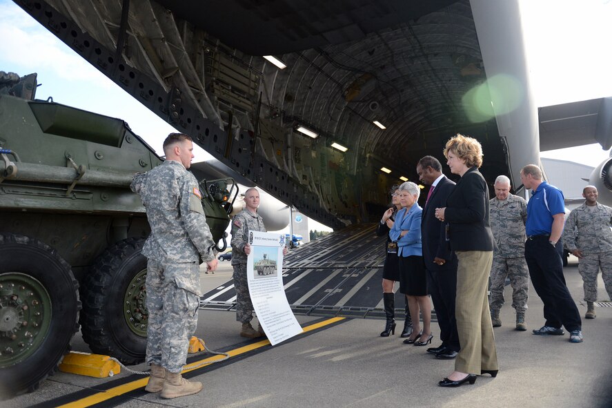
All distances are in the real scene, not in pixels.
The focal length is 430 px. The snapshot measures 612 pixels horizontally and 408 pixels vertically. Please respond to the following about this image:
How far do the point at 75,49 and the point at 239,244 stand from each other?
5426 mm

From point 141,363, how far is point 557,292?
4244 millimetres

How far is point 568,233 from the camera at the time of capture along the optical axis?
237 inches

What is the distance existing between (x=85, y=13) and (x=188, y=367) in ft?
24.3

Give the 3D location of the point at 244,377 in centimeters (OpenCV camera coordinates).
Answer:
(-49, 138, 341)

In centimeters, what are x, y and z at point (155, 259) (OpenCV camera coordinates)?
(-110, 41, 313)

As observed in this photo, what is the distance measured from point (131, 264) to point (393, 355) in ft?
8.37

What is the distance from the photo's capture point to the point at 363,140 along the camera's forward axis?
1917 centimetres

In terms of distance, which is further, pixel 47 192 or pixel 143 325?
pixel 143 325

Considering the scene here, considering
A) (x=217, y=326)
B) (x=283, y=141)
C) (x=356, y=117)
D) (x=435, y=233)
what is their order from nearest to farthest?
(x=435, y=233)
(x=217, y=326)
(x=283, y=141)
(x=356, y=117)

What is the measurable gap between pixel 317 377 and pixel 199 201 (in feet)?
5.39

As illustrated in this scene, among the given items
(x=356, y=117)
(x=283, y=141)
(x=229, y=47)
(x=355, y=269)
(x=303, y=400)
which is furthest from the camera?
(x=356, y=117)

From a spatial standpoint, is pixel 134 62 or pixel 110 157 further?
pixel 134 62

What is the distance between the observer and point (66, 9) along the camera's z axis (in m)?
7.75

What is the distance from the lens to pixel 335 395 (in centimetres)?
290

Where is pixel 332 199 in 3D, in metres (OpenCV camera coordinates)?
(1.01, -0.19, 16.52)

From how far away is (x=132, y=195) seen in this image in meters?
3.97

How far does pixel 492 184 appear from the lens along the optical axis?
2373cm

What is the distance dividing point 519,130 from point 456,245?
712 cm

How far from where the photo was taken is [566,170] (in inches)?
2311

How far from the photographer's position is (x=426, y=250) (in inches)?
154

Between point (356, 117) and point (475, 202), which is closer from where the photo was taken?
point (475, 202)

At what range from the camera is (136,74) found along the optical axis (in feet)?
28.5
